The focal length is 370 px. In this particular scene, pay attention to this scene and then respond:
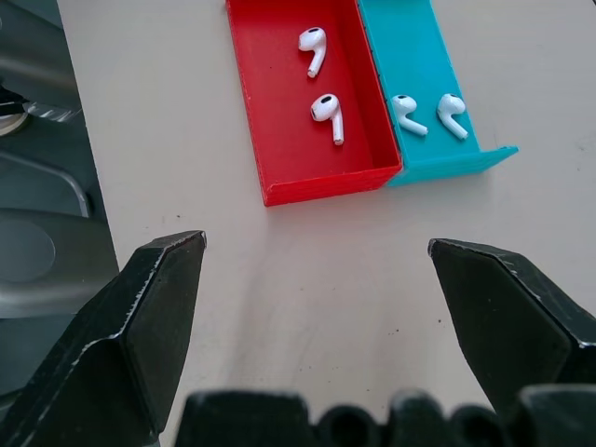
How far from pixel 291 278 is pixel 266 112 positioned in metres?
0.102

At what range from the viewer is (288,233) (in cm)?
21.1

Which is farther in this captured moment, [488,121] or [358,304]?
[488,121]

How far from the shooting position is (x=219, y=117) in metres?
0.222

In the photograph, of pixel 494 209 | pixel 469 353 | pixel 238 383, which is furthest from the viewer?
pixel 494 209

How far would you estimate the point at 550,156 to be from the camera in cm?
24.9

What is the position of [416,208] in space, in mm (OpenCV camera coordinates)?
(75, -9, 225)

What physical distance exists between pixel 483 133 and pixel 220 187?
17.8 cm

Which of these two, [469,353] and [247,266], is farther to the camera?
[247,266]

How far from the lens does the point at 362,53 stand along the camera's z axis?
222mm

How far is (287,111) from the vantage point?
8.92 inches

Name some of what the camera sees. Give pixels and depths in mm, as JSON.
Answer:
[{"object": "red tray", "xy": [278, 111], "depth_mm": 226}]

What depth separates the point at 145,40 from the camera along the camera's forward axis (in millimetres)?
228

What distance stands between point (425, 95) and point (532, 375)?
0.216m

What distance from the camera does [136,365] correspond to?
6.0cm

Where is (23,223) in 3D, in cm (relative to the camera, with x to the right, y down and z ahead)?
(-25.0, 0.1, 33.8)

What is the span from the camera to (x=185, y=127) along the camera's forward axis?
21.8cm

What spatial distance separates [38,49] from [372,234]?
0.399 metres
